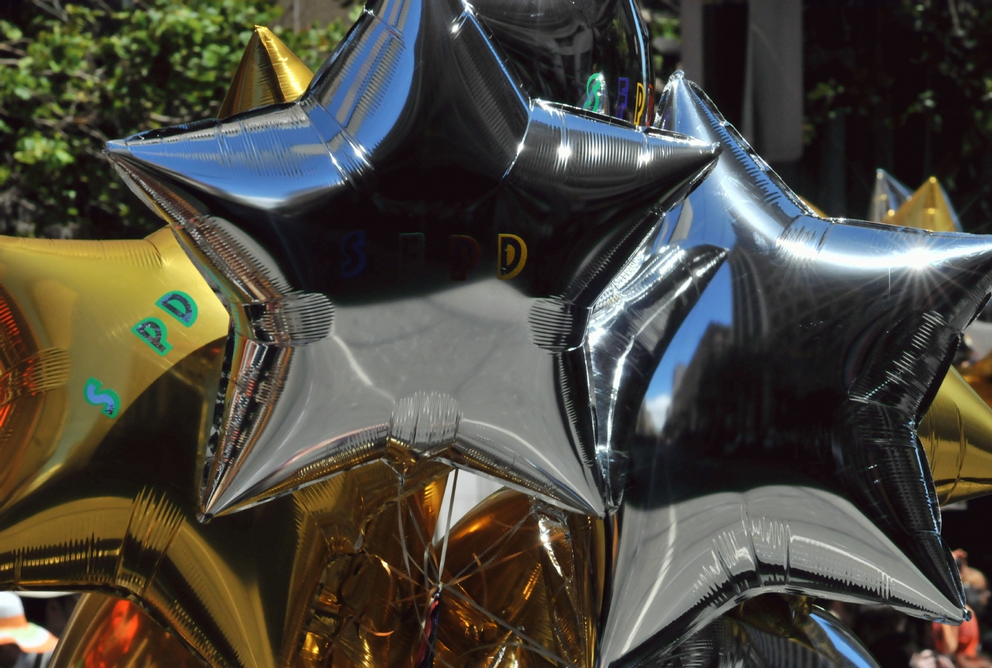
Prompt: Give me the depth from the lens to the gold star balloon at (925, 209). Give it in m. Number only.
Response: 2.308

